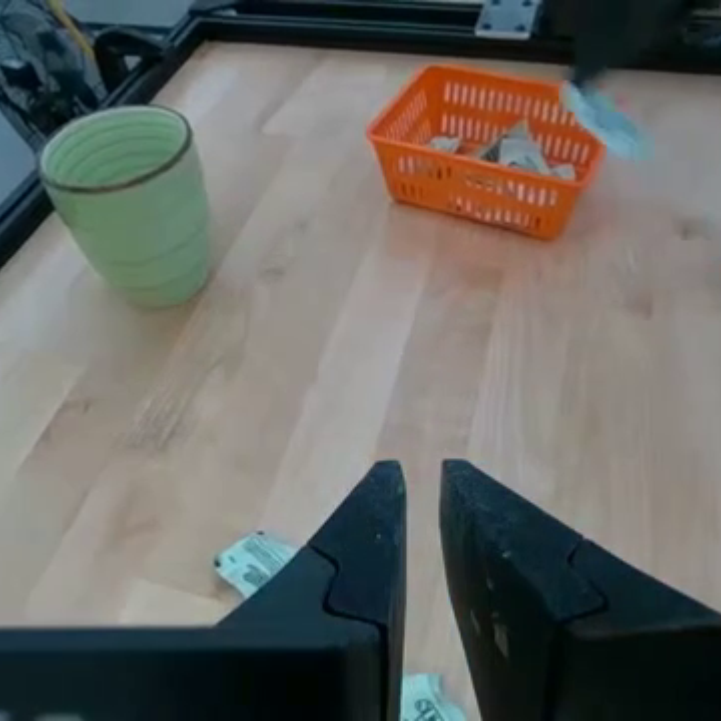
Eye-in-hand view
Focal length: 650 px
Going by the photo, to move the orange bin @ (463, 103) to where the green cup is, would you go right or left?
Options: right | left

left

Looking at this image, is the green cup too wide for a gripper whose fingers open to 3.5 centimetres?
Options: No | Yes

Yes

